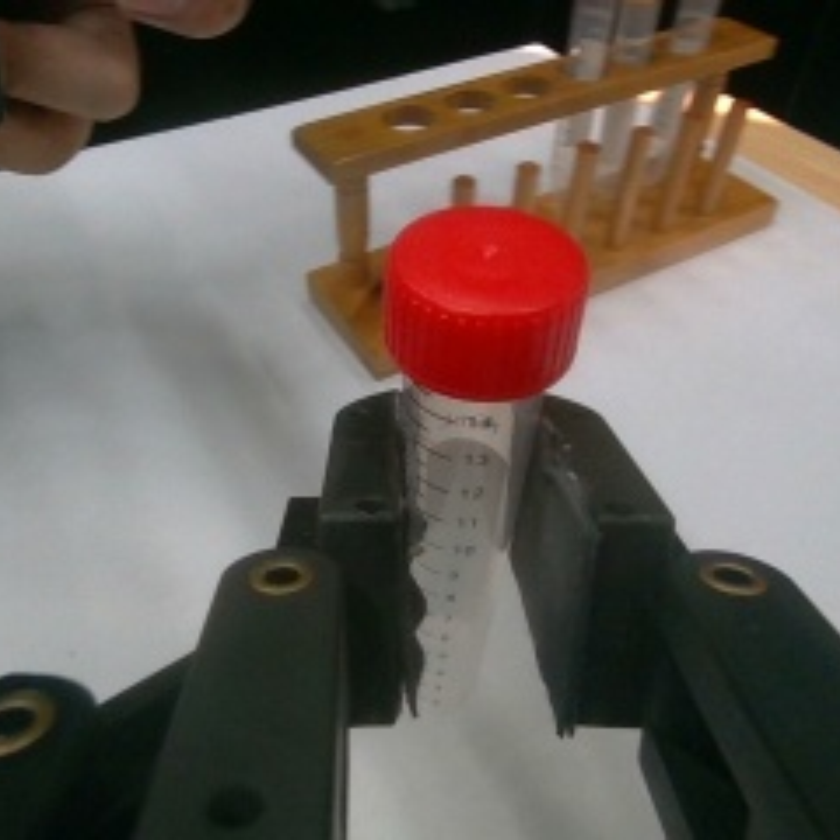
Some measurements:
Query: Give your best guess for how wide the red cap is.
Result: ~0.017 m
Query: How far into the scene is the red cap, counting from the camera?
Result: ~0.066 m
